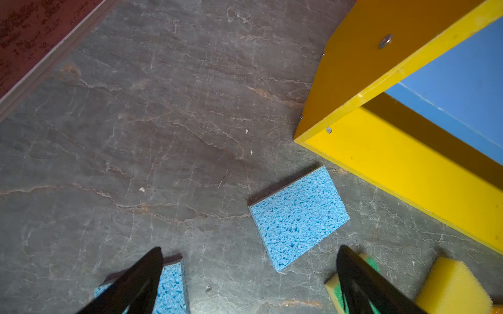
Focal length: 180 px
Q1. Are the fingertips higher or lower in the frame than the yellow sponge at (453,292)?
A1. The fingertips are higher in the frame.

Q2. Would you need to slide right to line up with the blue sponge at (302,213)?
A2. Yes.

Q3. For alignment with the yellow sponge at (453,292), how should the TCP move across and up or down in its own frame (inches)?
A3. It's 10.7 in to the right and 6.7 in down.

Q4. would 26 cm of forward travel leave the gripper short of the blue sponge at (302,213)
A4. No.

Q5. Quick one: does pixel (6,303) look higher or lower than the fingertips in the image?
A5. Pixel (6,303) is lower in the image.

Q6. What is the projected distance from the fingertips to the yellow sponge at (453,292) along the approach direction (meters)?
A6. Roughly 0.070 m.

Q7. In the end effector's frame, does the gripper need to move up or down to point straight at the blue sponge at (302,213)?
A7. In the gripper's frame, the vertical direction toward the blue sponge at (302,213) is down.

